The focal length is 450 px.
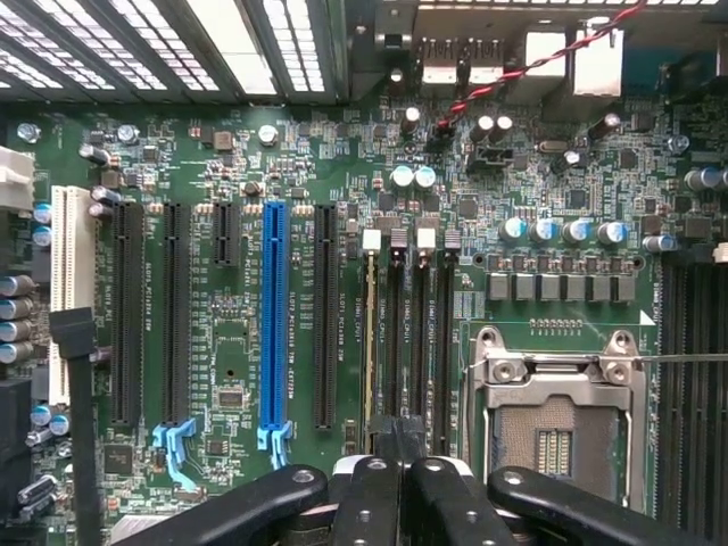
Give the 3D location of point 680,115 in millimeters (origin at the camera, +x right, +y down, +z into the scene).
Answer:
(133, -69, 186)

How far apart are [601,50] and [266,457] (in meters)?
0.201

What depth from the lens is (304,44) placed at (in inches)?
5.44

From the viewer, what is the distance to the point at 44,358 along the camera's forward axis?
0.187m

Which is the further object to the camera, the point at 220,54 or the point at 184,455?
the point at 184,455

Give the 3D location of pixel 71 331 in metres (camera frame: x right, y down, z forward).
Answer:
(-0.109, 0.020, 0.165)

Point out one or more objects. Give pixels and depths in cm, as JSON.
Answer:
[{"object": "motherboard", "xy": [226, 170], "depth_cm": 18.5}, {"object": "empty processor socket", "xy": [551, 421], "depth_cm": 18.3}]

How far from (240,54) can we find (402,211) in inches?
3.27

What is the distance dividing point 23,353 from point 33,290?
2.6 cm

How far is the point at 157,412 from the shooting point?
0.188m

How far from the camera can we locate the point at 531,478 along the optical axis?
9.9cm

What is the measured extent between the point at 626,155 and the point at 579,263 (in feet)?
0.161

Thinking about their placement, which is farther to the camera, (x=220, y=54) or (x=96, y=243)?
(x=96, y=243)

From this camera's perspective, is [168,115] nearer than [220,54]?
No

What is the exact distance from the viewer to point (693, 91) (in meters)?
0.174

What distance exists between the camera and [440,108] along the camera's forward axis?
0.607 feet

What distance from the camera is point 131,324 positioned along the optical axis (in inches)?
7.15

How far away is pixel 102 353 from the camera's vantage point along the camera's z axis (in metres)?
0.178
